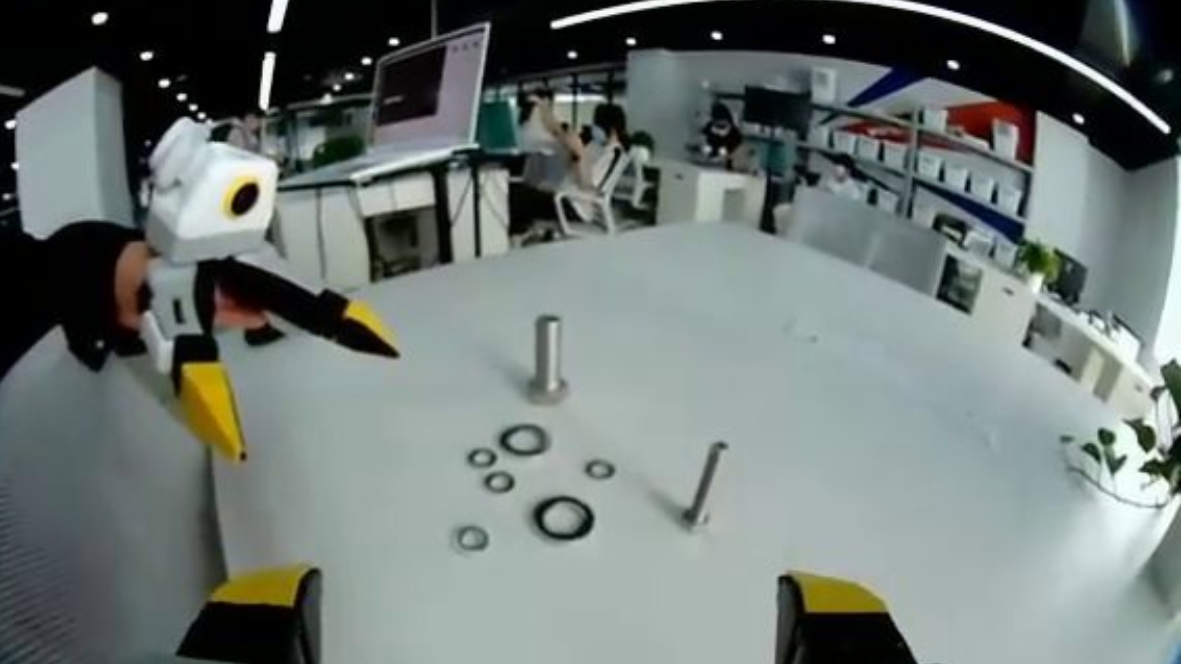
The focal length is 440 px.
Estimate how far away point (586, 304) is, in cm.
51.7
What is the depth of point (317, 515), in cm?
24.1
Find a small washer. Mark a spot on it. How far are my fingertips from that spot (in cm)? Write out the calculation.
Where the fingertips would meet: at (542, 587), depth ≈ 12.5 cm
Small washer: at (548, 506), depth ≈ 25.2 cm
Ahead = object depth − fingertip depth = 25.2 − 12.5 = 12.7 cm
Right of the fingertips ≈ 0.7 cm
Down from the fingertips ≈ 0.9 cm
Total distance = √(ahead² + right² + down²) = √(12.7² + 0.7² + 0.9²) = 12.8 cm
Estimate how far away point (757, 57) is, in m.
3.176
